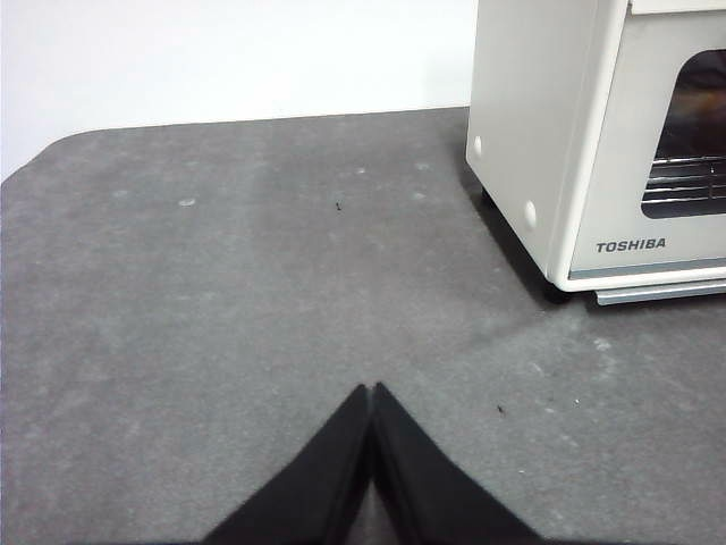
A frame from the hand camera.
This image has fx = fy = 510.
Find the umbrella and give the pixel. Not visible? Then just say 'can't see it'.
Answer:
can't see it
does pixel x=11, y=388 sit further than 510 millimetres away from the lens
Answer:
no
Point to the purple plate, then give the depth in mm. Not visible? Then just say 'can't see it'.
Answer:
can't see it
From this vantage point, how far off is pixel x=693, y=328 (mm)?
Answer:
That's 318 millimetres.
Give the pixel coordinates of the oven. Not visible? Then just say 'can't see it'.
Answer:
x=545, y=136
